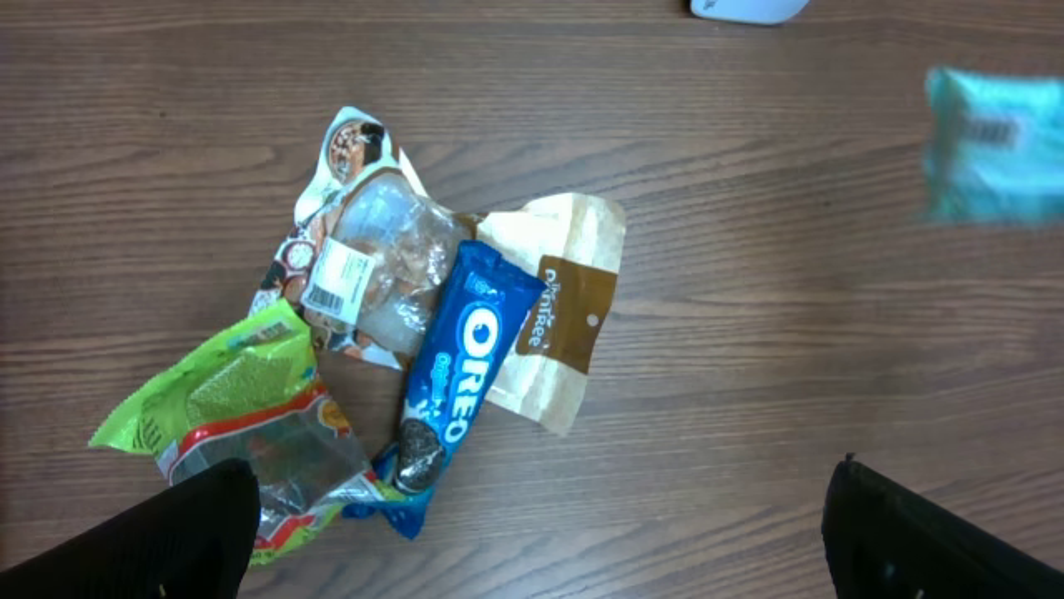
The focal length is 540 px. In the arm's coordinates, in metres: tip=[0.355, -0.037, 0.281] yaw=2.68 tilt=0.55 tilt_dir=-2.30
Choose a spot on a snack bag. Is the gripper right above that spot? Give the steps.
Snack bag: pixel (238, 405)
Spot straight below the gripper: (470, 384)
Error right in the picture ≈ -0.132 m
Error up in the picture ≈ -0.012 m
Picture right, in the arm's axes = (cos(yaw), sin(yaw)) = (cos(2.68), sin(2.68)) = (-0.895, 0.445)
Picture up, in the arm's axes = (-sin(yaw), cos(yaw)) = (-0.445, -0.895)
Move = error right × picture right + error up × picture up = -0.132 × (-0.895, 0.445) + (-0.012) × (-0.445, -0.895) = (0.123, -0.048) m
New position = tip + move = (0.355, -0.037) + (0.123, -0.048) = (0.478, -0.085) m
Distance to move = √(0.123² + (-0.048)²) = 0.132 m
Lined up (within 0.02 m)? 0.132 ≥ 0.02, so no
